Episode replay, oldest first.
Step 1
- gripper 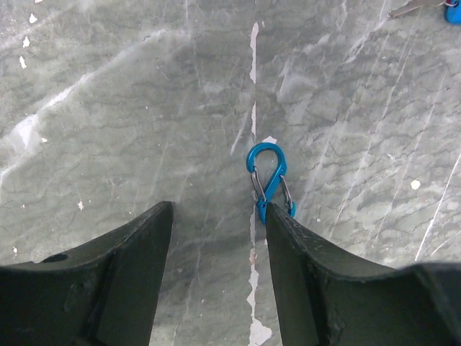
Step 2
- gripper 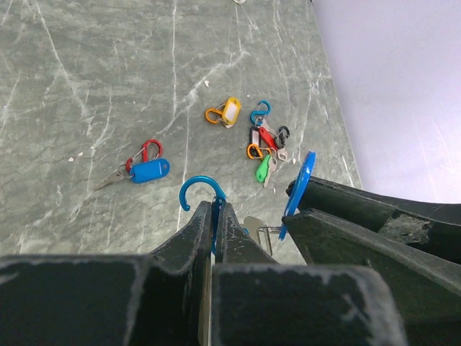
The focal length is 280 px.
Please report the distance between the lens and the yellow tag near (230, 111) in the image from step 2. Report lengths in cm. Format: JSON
{"result_cm": 40.0}
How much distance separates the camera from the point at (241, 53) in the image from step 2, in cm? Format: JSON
{"result_cm": 45.5}
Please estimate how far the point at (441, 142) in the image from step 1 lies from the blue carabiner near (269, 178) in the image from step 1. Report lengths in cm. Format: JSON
{"result_cm": 12.7}
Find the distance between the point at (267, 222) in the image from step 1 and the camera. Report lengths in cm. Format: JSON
{"result_cm": 14.9}
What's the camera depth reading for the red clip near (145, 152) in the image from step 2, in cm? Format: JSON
{"result_cm": 32.0}
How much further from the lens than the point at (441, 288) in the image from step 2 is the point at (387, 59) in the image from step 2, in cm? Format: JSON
{"result_cm": 46.9}
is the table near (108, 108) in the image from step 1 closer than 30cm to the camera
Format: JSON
{"result": true}
